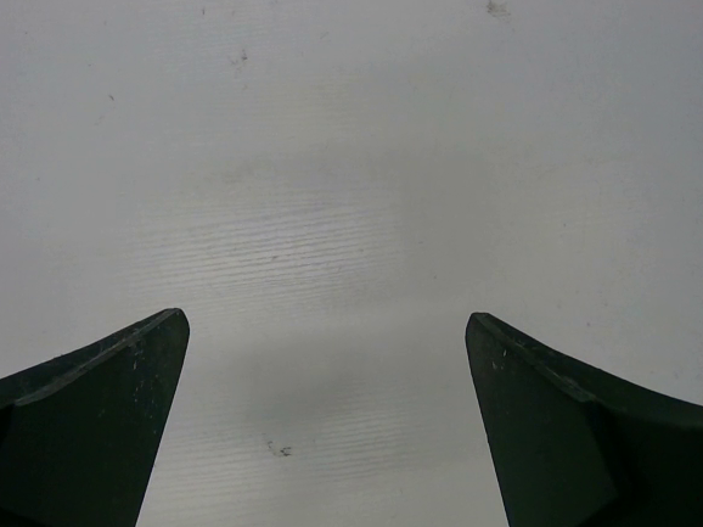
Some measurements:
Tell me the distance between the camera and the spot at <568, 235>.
approximately 34.7 cm
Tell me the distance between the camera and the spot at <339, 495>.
approximately 31.5 cm
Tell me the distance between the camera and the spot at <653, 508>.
approximately 6.3 cm
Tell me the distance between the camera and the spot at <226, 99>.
approximately 33.1 cm
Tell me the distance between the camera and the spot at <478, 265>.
approximately 33.9 cm
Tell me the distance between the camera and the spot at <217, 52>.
approximately 33.3 cm
